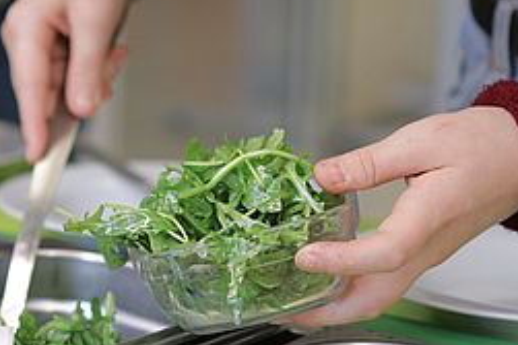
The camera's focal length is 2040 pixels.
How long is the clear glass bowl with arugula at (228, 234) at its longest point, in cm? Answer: 15.5
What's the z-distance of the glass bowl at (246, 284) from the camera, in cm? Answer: 108.0
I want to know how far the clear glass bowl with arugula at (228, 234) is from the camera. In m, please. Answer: 1.076
